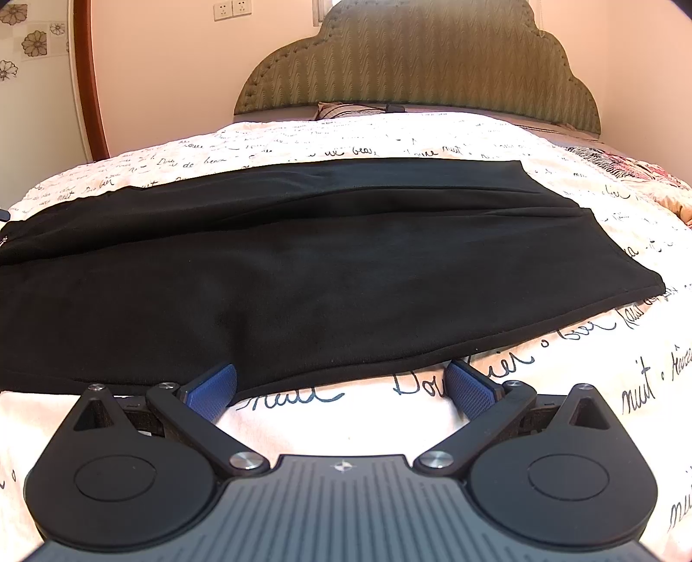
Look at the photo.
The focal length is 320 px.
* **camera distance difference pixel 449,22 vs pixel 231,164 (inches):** 25.6
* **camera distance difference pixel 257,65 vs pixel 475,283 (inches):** 38.1
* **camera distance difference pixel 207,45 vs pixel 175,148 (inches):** 19.5
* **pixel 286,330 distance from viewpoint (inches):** 6.1
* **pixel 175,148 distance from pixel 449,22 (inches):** 53.6
